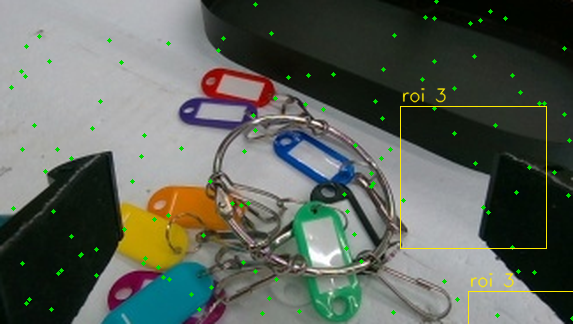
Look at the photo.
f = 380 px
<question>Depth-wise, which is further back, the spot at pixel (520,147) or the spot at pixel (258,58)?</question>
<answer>the spot at pixel (258,58)</answer>
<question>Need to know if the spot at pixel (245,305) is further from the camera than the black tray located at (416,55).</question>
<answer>nope</answer>
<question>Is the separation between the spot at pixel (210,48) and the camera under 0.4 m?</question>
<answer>yep</answer>
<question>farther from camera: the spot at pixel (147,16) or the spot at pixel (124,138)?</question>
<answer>the spot at pixel (147,16)</answer>
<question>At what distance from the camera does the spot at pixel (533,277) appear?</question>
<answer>0.08 m</answer>
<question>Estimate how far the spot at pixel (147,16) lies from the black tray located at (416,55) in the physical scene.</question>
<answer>0.21 m</answer>
